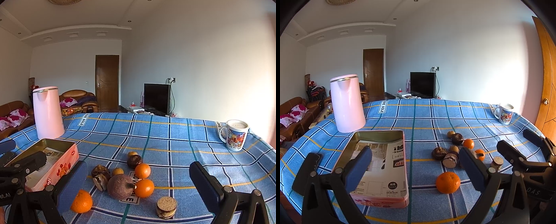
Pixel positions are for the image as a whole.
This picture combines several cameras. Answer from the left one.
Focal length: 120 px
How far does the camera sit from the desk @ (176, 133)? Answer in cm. I'd estimate 45.7 centimeters.
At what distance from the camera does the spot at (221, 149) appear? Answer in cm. Close to 35.4 centimeters.
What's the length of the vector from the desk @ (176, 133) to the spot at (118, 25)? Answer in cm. Somewhere around 383.6 centimeters.
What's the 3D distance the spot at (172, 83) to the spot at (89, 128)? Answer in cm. 160.4 centimeters
